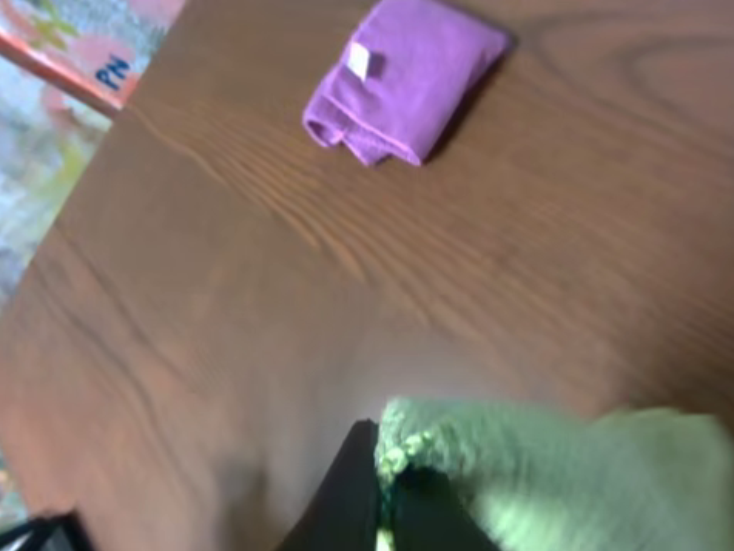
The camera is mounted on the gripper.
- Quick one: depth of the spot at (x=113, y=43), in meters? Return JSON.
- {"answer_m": 0.88}
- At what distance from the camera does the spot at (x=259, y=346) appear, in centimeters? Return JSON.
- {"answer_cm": 47}
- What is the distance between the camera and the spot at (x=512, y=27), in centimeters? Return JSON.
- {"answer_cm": 42}
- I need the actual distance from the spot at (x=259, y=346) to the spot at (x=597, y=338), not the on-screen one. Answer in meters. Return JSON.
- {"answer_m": 0.29}
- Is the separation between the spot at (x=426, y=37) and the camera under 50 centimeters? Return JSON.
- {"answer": true}
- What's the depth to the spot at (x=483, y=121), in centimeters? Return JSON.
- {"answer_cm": 41}
